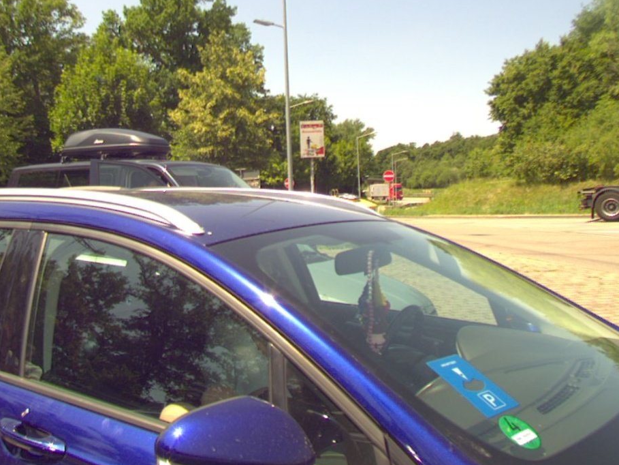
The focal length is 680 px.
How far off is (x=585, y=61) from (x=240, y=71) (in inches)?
1394

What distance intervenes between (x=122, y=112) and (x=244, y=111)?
12618 mm

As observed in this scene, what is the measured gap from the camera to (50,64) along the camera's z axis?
48333 millimetres

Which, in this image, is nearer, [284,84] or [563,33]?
[284,84]

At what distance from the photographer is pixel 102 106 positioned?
33.1 m

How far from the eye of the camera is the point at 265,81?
23899 mm

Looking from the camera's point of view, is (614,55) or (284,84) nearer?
(284,84)

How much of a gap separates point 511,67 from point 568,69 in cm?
551

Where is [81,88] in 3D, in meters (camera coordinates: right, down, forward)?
(-11.72, -7.16, 33.27)

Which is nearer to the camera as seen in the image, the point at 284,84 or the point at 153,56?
the point at 284,84

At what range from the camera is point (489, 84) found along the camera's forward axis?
171ft

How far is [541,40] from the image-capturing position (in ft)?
168

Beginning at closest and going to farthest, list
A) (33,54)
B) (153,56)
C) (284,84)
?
(284,84), (33,54), (153,56)

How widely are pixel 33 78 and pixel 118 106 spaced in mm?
17001

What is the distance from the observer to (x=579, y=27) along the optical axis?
2062 inches

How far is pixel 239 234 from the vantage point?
8.26ft

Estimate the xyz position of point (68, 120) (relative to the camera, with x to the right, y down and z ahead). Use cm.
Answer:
(-1216, -547, 3262)

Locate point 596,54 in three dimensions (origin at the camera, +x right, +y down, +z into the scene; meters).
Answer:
(19.49, -12.07, 50.93)

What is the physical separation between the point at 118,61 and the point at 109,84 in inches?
49.3

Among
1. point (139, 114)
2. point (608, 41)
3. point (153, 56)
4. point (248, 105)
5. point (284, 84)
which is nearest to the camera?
point (248, 105)

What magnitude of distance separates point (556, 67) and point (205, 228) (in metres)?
49.9

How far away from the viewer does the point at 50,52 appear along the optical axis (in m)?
45.1

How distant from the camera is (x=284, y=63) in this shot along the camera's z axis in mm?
27046
